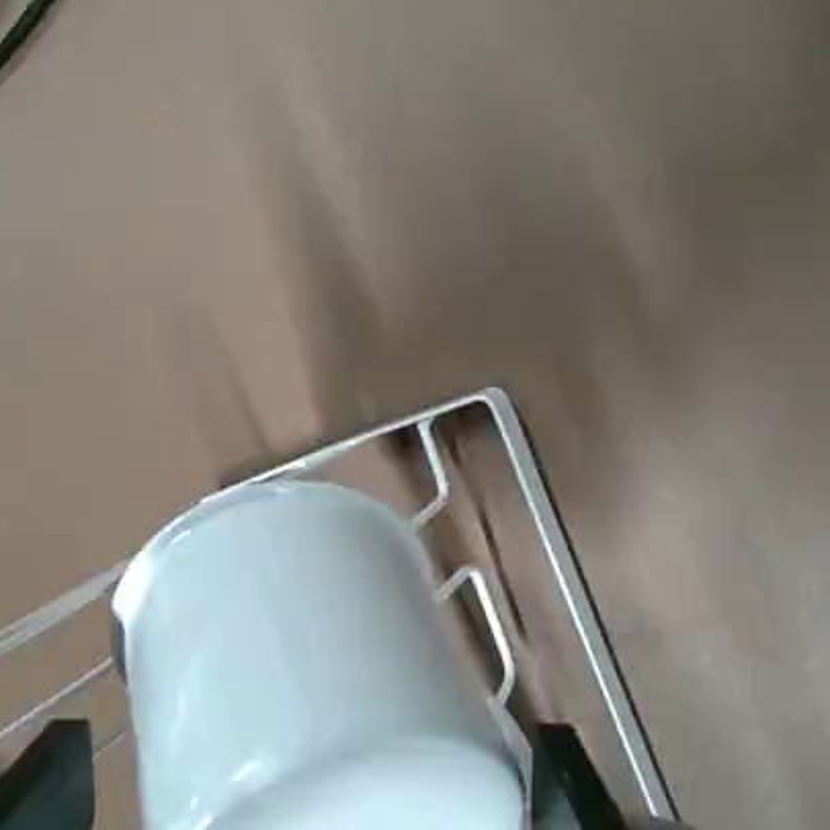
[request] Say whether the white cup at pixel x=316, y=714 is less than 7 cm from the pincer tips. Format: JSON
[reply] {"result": true}
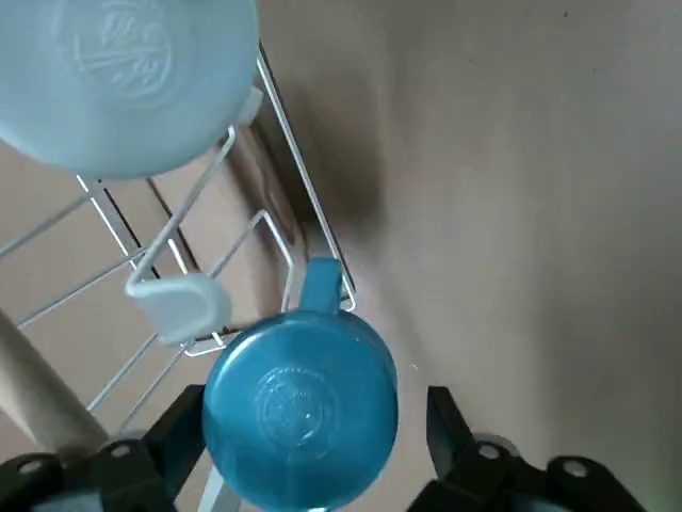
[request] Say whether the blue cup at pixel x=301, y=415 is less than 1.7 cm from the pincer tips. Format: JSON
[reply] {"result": false}
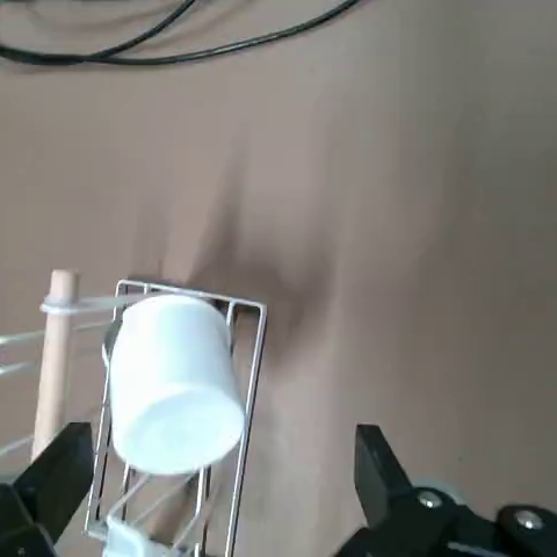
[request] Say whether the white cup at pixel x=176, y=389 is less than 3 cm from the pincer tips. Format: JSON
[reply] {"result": false}
